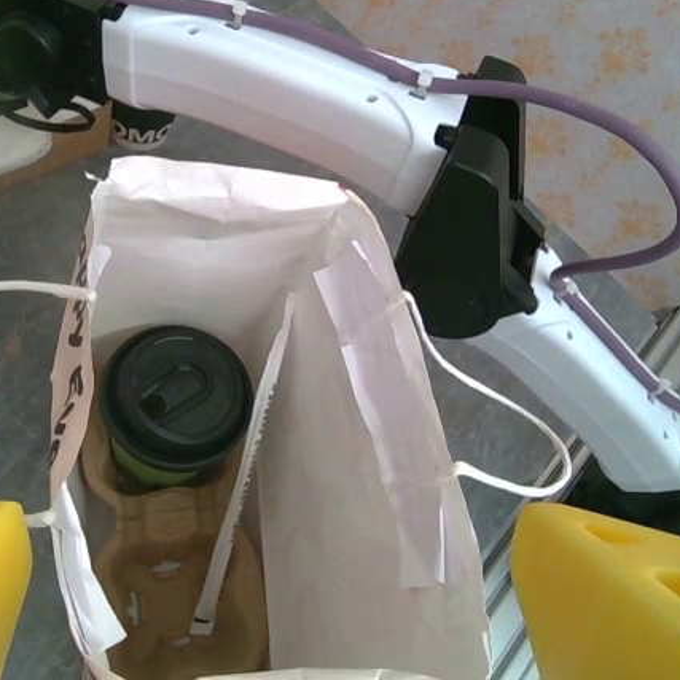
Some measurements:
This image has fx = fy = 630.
The left/right displacement of the brown cardboard carrier located at (x=158, y=593) relative to the tool tip is 3 inches left.
Depth-wise, along the approach, the brown cardboard carrier located at (x=158, y=593) lies in front of the fingers by 9 inches.
The TCP, moving up or down in the tool frame to center on the brown cardboard carrier located at (x=158, y=593), needs to go 11 inches down.
